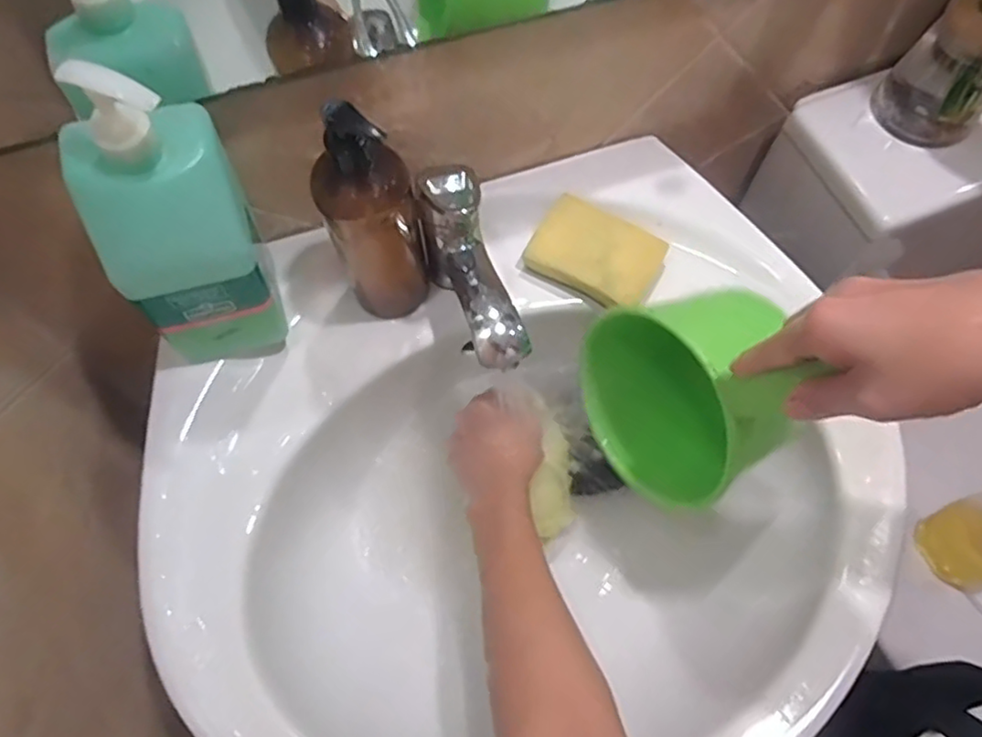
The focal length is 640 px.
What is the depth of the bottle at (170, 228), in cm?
41.1
